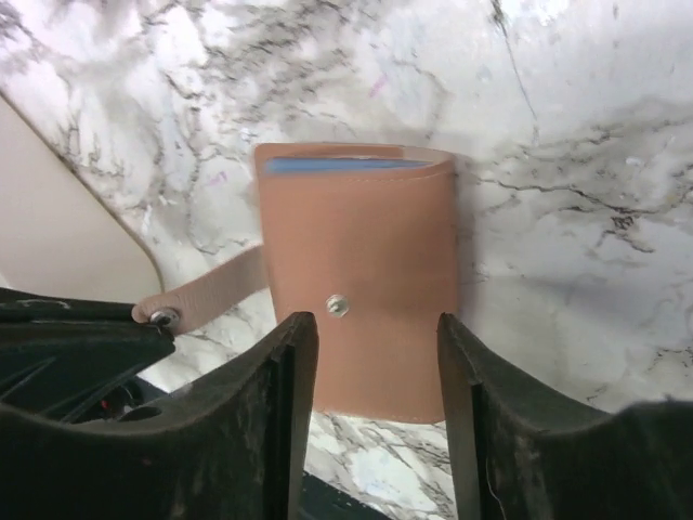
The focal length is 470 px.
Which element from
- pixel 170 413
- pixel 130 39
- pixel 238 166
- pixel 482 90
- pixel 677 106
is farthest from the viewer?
pixel 130 39

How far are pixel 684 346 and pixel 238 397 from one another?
12.9 centimetres

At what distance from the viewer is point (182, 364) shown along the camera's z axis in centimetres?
37.6

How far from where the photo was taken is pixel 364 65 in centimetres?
17.1

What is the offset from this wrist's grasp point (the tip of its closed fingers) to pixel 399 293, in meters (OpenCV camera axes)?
(0.010, -0.008, 0.021)

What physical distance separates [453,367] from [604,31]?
0.317ft

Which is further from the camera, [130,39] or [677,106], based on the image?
[130,39]

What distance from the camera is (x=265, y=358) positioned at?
0.335 ft

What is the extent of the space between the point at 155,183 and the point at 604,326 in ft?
0.86

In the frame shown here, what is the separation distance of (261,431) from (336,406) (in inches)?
4.43

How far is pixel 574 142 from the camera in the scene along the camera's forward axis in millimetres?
132

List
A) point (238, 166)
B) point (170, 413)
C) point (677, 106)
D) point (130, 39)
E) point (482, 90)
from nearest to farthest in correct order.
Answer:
point (170, 413) < point (677, 106) < point (482, 90) < point (238, 166) < point (130, 39)

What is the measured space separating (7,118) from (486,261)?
39.9 centimetres

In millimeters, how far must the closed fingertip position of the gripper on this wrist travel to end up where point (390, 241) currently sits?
30

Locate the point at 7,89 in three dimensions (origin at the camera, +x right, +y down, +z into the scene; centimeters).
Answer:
(-26.9, -13.6, 39.9)

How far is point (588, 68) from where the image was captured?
123 mm

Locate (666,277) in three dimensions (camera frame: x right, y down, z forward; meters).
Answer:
(0.093, 0.005, 0.128)

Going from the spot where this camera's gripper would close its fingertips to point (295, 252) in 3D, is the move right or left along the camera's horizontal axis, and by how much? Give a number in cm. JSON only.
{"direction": "left", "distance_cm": 2.9}

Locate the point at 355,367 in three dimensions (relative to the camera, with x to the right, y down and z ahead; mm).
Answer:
(4, 43, 187)

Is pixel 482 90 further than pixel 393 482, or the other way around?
pixel 393 482

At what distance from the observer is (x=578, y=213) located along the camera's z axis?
13.9cm

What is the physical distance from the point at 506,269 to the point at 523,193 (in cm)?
2.8

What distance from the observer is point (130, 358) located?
17.9 centimetres

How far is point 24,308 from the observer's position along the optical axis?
16.7 cm

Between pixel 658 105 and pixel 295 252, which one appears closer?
pixel 658 105

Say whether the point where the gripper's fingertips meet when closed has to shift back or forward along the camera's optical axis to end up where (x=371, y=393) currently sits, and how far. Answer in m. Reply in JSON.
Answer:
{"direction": "forward", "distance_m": 0.040}

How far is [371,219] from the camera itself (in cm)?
16.2
